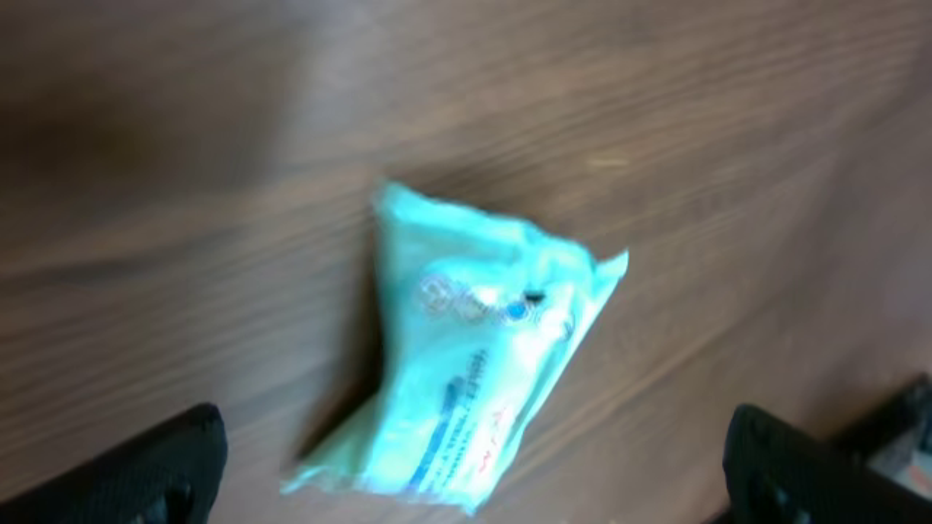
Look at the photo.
forward fingertip travel left to the bag @ <497, 290>: 6.8 cm.
the bag @ <497, 290> left or right of hand: Right.
